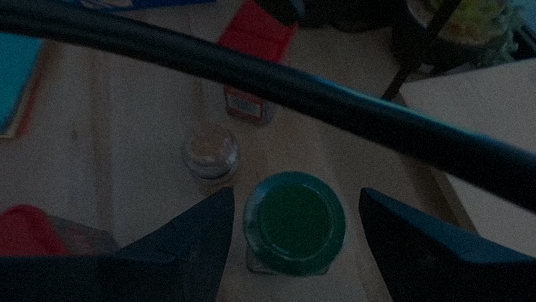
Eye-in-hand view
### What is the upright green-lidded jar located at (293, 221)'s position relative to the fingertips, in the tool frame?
0.1 cm to the left; 1.2 cm down; 0.2 cm forward

